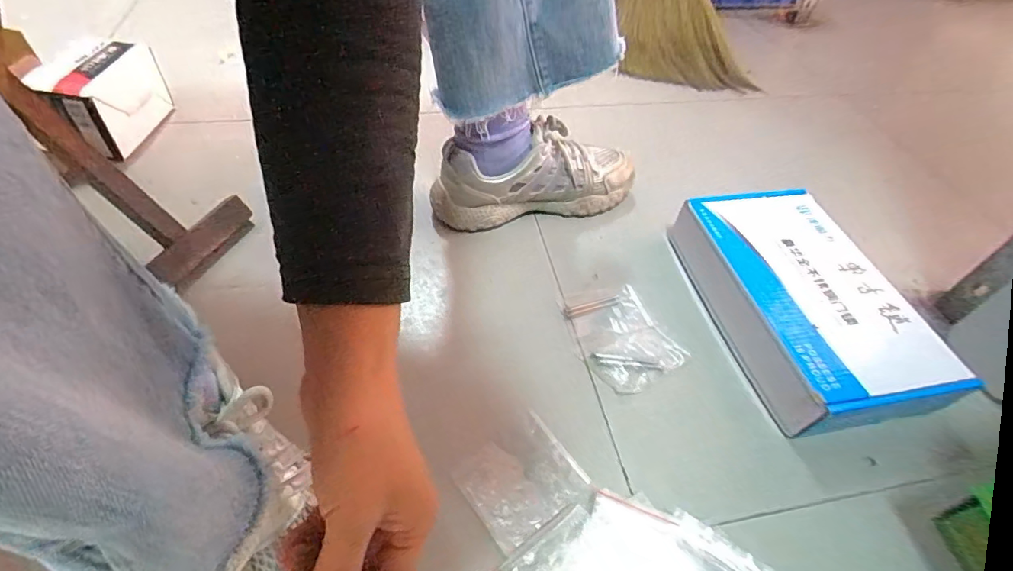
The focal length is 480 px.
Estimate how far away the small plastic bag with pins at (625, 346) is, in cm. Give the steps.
Opposite edges: (567, 297), (645, 389)
True size ≈ 11.6 cm
Apparent size = √((645 - 567)² + (389 - 297)²) = 121 px
Distance = focal length × true size / apparent size = 480 × 11.6 / 121 = 46.0 cm
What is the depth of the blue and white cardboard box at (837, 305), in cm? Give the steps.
Opposite edges: (694, 197), (895, 418)
True size ≈ 28.9 cm
Apparent size = √((895 - 694)² + (418 - 197)²) = 299 px
Distance = focal length × true size / apparent size = 480 × 28.9 / 299 = 46.4 cm
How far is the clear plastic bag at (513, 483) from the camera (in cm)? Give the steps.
Opposite edges: (475, 514), (563, 445)
True size ≈ 8.4 cm
Apparent size = √((563 - 475)² + (514 - 445)²) = 112 px
Distance = focal length × true size / apparent size = 480 × 8.4 / 112 = 36.0 cm
